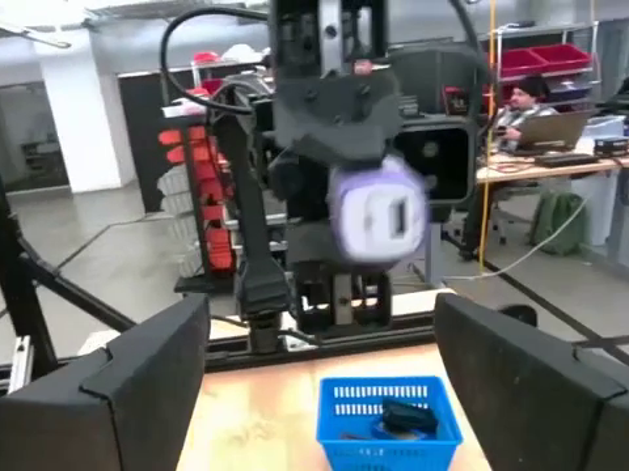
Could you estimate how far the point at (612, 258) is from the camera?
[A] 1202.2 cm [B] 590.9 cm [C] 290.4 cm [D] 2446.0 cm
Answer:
[C] 290.4 cm
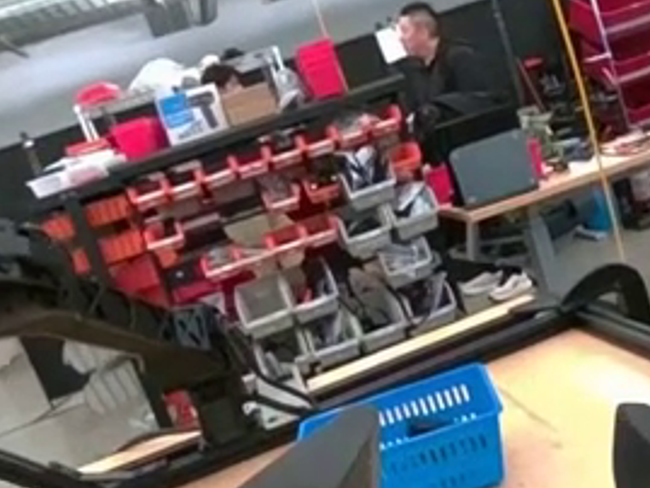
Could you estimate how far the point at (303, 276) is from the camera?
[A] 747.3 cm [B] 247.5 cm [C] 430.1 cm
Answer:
[B] 247.5 cm
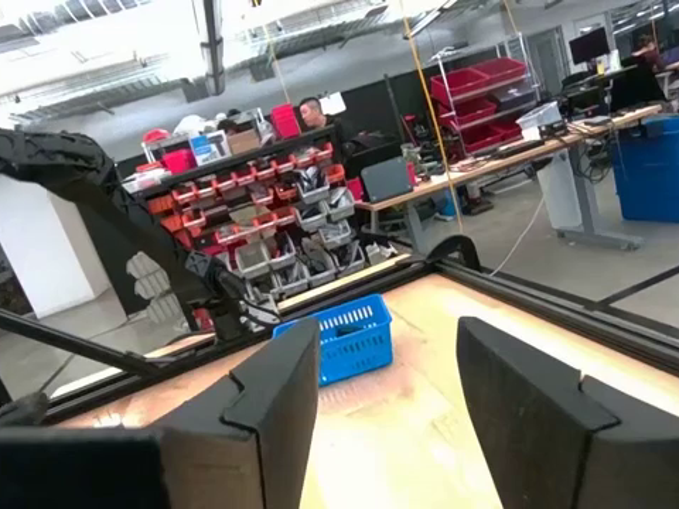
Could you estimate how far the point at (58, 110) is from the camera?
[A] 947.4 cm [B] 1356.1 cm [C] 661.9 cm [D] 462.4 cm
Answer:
[D] 462.4 cm
